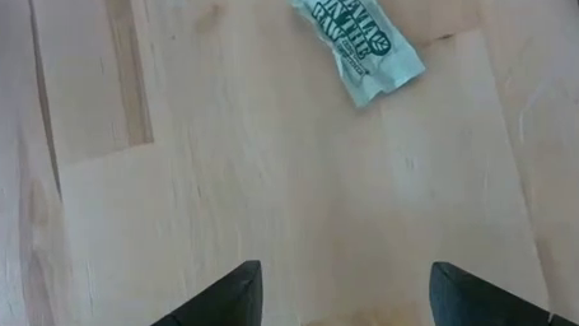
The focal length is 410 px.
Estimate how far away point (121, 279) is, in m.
0.161
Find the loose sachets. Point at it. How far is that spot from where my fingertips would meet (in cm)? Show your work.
Where the fingertips would meet: at (348, 280), depth ~ 11.0 cm
Loose sachets: at (354, 38), depth ~ 14.7 cm
Ahead = object depth - fingertip depth = 14.7 - 11.0 = 3.7 cm
Right of the fingertips ~ 0.6 cm
Down from the fingertips ~ -8.0 cm
Distance = sqrt(ahead**2 + right**2 + down**2) = sqrt(3.7**2 + 0.6**2 + (-8.0)**2) = 8.8 cm
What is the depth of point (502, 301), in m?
0.080
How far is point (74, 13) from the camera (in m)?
0.171
